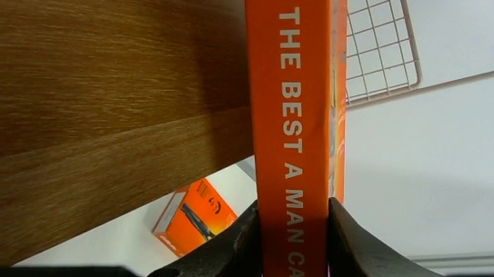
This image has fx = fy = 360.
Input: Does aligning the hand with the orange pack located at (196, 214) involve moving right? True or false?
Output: false
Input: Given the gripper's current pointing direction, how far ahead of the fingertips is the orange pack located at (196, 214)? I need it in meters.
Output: 0.155 meters
